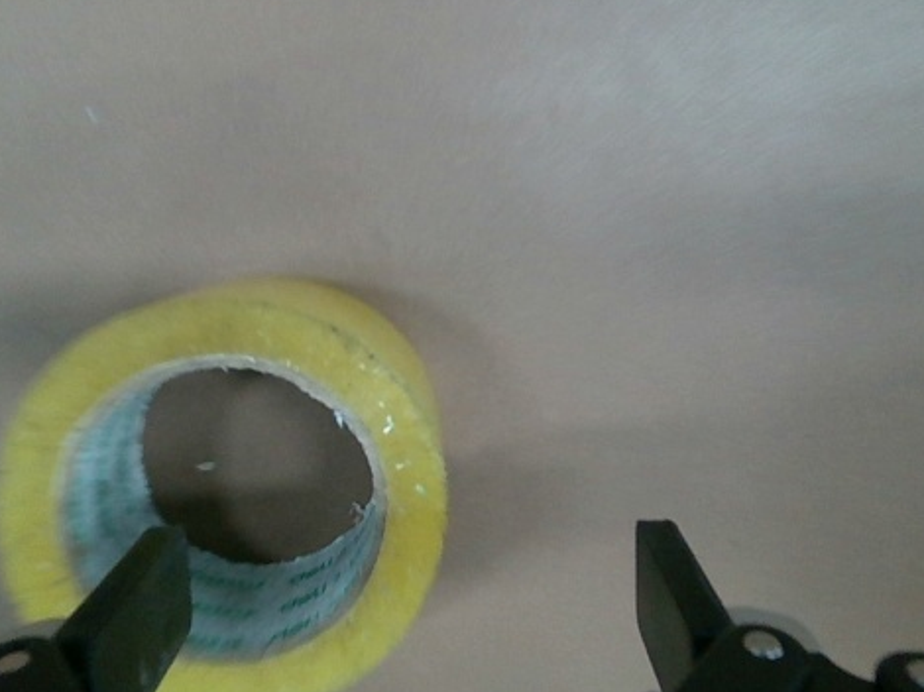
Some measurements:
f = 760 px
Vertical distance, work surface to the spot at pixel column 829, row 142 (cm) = 0
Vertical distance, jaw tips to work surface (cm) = 7
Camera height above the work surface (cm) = 23
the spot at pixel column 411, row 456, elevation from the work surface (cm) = 5
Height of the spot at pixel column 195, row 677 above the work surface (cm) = 4
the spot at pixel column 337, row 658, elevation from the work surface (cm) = 5
